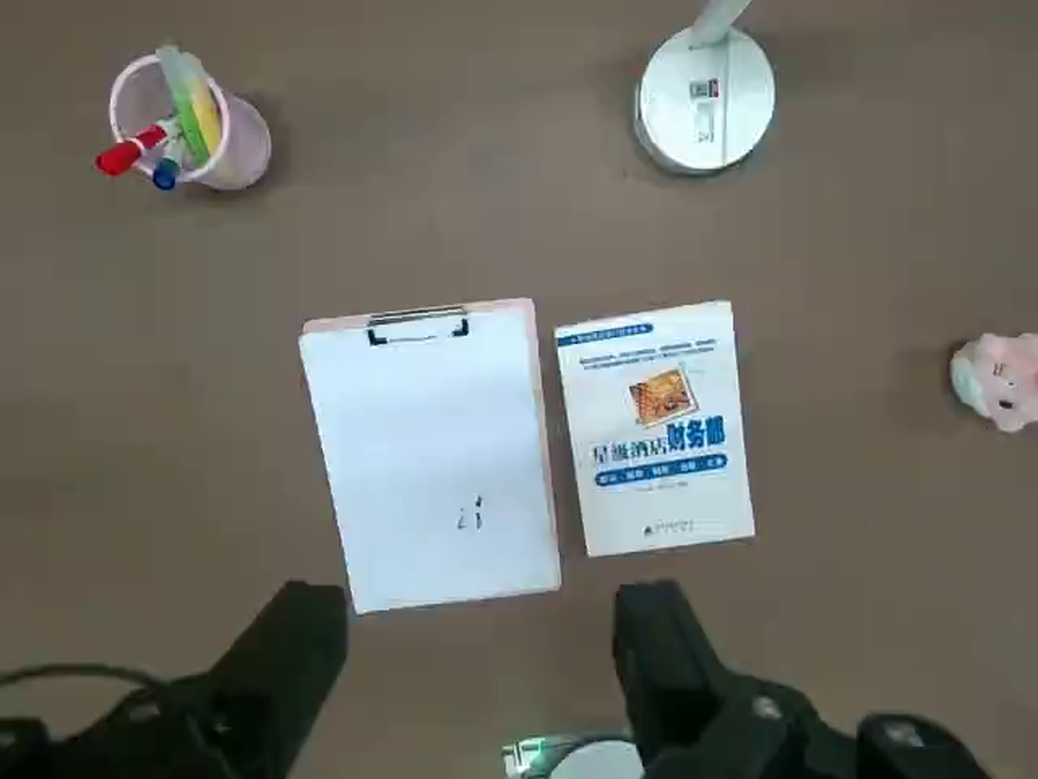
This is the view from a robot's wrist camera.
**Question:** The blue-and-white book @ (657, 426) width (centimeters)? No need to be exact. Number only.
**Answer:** 17

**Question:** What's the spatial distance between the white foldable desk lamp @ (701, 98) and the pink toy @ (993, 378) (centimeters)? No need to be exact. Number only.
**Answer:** 37

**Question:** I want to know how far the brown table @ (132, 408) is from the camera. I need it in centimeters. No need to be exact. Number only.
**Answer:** 62

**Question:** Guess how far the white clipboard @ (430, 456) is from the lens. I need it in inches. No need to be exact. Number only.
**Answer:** 25

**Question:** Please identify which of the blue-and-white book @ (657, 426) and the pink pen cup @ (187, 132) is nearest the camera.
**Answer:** pink pen cup

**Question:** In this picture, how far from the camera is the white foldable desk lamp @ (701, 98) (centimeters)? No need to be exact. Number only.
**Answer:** 54

